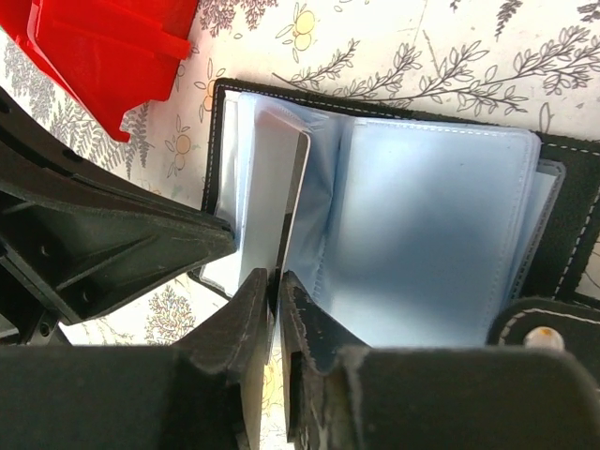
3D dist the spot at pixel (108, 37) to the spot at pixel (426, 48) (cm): 13.8
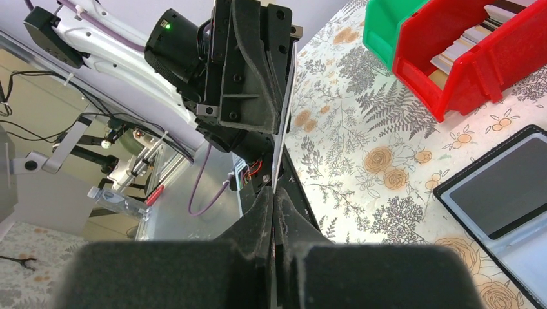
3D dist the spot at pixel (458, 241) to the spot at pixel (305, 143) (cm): 28.6
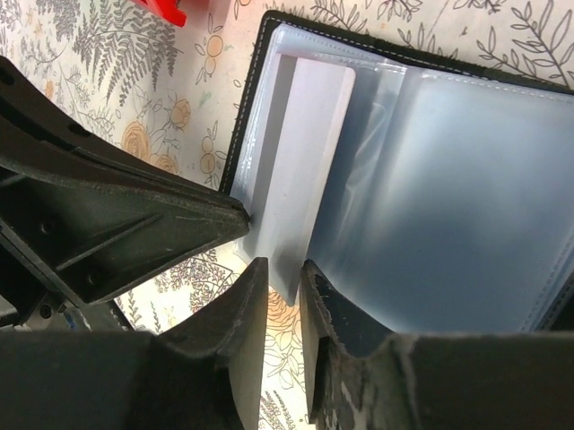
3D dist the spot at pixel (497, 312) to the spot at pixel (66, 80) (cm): 36.7
